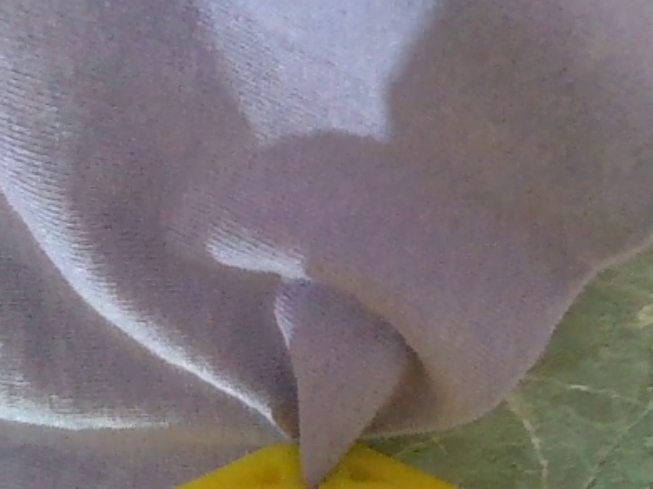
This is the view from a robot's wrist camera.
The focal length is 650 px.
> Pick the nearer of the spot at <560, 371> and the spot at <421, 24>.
spot at <421, 24>
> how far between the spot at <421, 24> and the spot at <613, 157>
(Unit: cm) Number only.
2.6
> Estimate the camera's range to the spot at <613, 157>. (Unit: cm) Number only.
7.2
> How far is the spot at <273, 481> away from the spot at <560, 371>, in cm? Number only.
4.1
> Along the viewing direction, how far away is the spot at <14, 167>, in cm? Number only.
7.4
